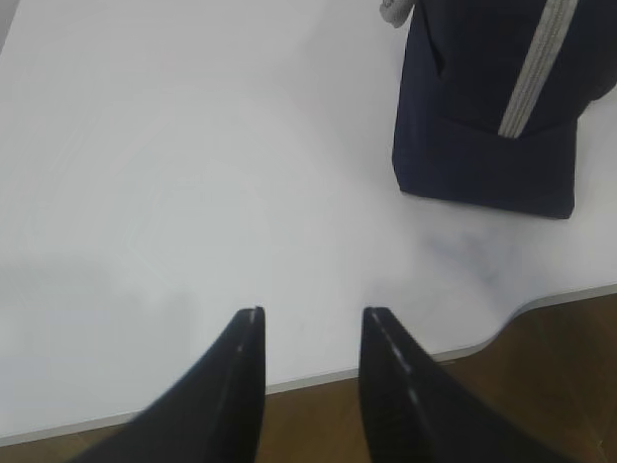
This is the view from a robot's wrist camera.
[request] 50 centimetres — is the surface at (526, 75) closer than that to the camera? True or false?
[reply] true
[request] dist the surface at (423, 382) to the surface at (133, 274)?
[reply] In the real scene, the surface at (423, 382) and the surface at (133, 274) are separated by 35 centimetres, point to point.
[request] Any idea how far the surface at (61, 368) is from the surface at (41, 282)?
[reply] A string stretched from the surface at (61, 368) to the surface at (41, 282) would measure 8 centimetres.
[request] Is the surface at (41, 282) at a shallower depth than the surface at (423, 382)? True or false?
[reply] false
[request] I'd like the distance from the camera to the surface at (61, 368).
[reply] The camera sees the surface at (61, 368) at a depth of 36 centimetres.
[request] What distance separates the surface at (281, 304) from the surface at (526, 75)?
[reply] The vector from the surface at (281, 304) to the surface at (526, 75) has a length of 23 centimetres.
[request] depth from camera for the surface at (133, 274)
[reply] In this image, the depth of the surface at (133, 274) is roughly 40 centimetres.
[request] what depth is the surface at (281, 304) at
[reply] Looking through the camera, the surface at (281, 304) is about 38 centimetres away.
